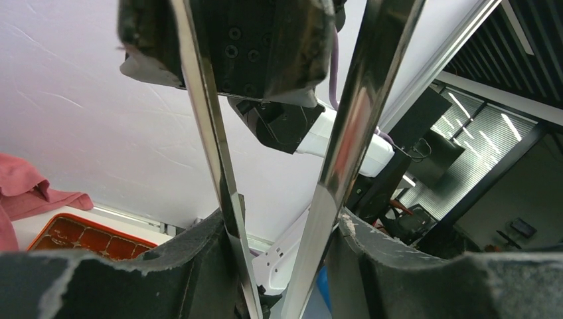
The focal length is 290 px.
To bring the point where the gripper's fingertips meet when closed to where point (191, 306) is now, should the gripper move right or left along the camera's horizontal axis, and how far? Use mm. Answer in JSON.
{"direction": "left", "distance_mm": 18}

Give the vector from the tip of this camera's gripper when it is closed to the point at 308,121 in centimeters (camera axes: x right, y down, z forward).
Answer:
(2.2, -5.4, 11.4)

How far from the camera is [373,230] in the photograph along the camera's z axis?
95mm

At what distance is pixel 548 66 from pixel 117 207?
12.230 feet

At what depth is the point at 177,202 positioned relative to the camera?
0.74 meters

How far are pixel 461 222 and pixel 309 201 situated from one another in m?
3.64

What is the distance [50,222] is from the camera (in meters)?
0.45

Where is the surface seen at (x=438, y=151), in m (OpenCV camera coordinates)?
(2.159, -0.125, 4.047)

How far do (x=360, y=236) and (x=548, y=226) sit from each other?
4.27 m

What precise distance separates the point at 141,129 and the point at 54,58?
0.19m

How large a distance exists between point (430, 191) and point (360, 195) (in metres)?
4.03

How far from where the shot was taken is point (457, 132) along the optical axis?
4.10 meters

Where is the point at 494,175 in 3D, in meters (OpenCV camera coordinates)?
(2.569, 0.178, 3.509)

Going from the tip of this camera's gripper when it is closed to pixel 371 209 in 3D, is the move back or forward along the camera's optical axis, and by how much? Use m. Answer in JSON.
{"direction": "forward", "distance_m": 0.293}

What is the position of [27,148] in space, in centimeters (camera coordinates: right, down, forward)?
(-51.5, -2.4, 56.5)

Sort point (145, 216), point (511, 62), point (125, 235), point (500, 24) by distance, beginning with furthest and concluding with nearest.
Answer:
point (511, 62)
point (500, 24)
point (145, 216)
point (125, 235)

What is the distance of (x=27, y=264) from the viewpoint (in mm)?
33

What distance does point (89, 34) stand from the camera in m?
0.51

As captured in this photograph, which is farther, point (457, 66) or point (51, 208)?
point (457, 66)

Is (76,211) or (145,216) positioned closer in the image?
(76,211)

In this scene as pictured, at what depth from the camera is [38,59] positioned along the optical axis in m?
0.50

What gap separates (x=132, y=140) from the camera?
24.52 inches

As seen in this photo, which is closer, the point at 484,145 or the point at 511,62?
the point at 511,62

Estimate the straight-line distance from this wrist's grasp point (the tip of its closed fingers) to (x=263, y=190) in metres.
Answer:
0.67

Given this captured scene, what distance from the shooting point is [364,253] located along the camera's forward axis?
2.89 inches

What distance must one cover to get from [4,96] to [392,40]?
0.70 m

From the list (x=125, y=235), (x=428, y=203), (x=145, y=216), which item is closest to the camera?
(x=125, y=235)
